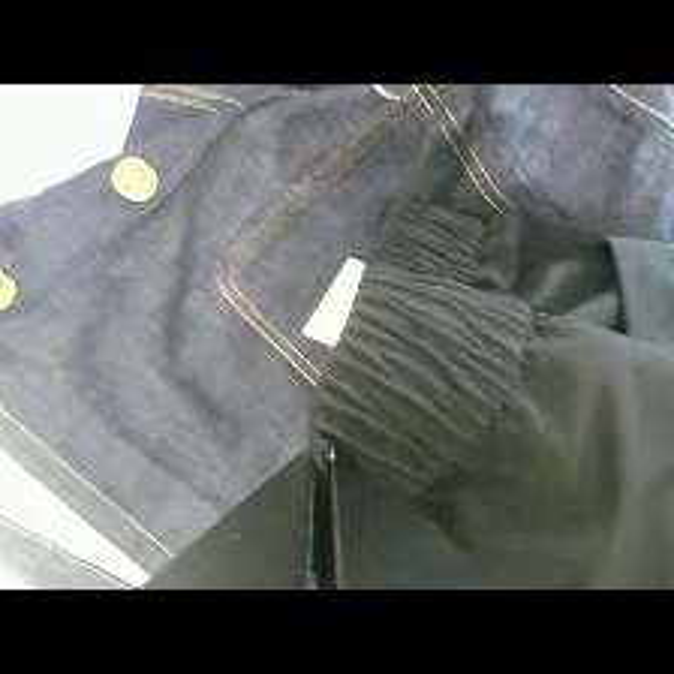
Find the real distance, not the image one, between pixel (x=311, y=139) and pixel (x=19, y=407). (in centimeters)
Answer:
19.3 cm
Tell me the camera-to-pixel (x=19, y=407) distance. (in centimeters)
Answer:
35.4 cm
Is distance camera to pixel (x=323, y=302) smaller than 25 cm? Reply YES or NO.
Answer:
NO
